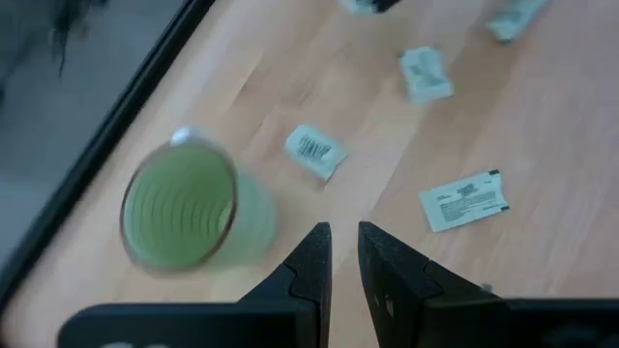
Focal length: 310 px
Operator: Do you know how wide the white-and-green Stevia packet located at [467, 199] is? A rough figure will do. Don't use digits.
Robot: Three centimetres
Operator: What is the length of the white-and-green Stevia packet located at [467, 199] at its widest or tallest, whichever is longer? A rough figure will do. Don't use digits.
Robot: Six centimetres
